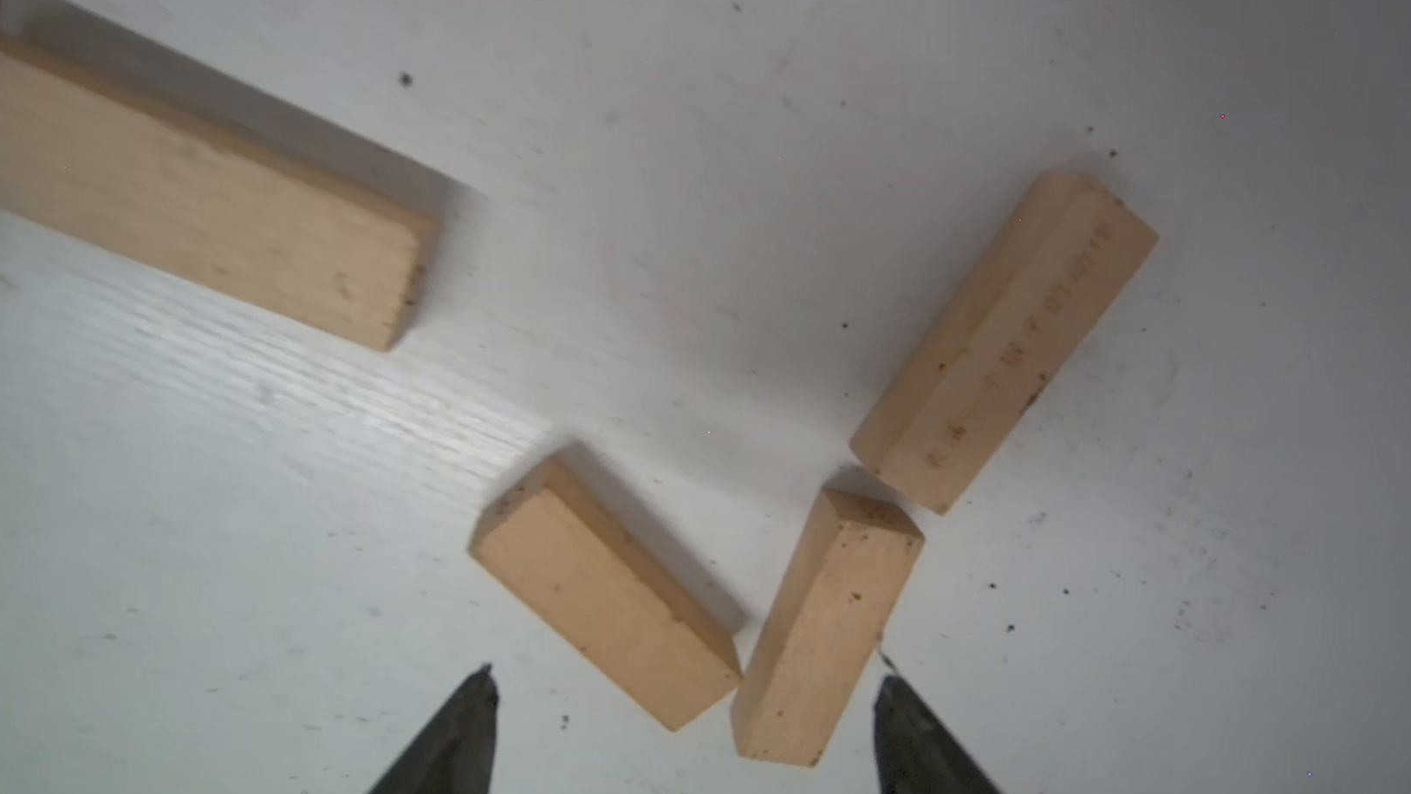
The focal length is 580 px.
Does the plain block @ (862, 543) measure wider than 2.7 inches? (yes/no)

no

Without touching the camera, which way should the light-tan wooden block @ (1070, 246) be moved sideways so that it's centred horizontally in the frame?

left

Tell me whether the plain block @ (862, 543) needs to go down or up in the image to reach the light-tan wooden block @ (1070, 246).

up

